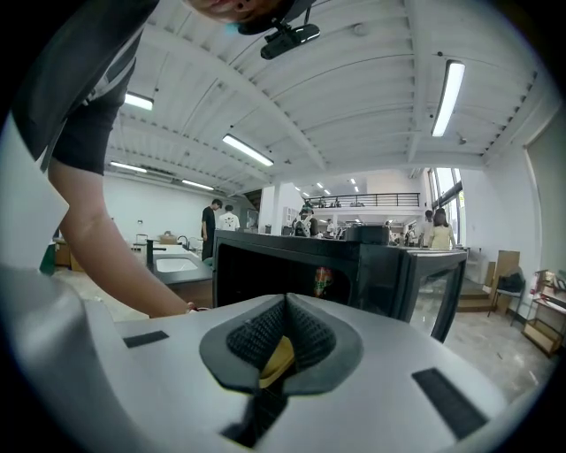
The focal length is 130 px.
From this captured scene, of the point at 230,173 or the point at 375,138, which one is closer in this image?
the point at 375,138

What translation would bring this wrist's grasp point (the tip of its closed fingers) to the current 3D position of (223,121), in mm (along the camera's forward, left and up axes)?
(1691, 1066, 1835)

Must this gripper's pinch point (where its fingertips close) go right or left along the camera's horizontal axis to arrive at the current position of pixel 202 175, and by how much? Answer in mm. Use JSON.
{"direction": "left", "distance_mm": 2582}

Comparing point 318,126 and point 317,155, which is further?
point 317,155

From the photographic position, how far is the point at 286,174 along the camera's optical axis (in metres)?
3.73

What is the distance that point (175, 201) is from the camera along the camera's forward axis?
13.620 ft

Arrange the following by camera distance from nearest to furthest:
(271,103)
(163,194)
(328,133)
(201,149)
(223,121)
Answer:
(271,103)
(223,121)
(328,133)
(201,149)
(163,194)

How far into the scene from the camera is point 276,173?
3.69 m

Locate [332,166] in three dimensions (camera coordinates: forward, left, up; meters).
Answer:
(3.205, -1.181, 1.557)

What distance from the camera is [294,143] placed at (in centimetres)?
243.8

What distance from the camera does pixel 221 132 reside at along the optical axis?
6.671ft

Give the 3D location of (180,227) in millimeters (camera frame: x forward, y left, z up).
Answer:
(4263, 3974, -44)

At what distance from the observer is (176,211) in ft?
13.71

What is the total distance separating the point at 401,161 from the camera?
7.438 ft

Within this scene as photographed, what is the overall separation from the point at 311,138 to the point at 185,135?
2.49 metres

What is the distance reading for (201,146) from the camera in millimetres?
2337

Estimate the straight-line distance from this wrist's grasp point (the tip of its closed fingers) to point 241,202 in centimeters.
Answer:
534.0

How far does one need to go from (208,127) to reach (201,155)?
95.8cm

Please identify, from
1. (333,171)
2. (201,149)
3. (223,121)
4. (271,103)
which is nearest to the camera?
(271,103)

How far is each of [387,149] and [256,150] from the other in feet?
9.26

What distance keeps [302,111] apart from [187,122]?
195.6 cm

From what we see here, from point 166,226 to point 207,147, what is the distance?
3.57 m

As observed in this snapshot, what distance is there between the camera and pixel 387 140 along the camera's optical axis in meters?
1.98

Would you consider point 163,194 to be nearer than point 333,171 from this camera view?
No

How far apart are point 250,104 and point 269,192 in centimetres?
301.7

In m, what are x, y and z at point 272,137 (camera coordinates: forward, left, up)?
(2.260, 0.261, 1.694)
